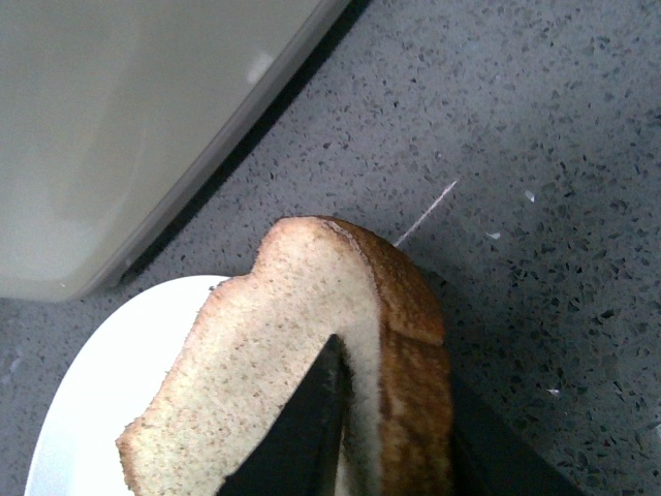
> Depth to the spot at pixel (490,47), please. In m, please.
~0.141 m.
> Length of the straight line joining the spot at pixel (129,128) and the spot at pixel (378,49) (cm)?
~9.9 cm.
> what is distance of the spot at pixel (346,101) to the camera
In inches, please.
~6.5 in.
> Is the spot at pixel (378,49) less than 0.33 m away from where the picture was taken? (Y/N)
Y.
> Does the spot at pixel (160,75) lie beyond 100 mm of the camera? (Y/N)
Y.
